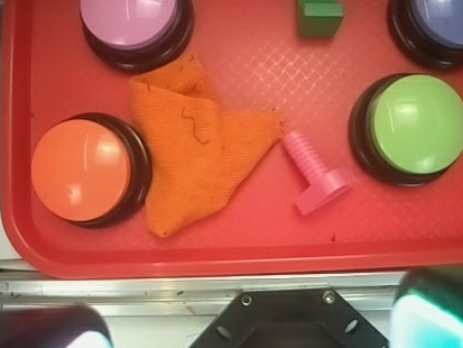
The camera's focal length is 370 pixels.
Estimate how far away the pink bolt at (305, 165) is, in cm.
27.4
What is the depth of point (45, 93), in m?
0.29
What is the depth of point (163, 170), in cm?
26.3
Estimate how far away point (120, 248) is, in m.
0.29
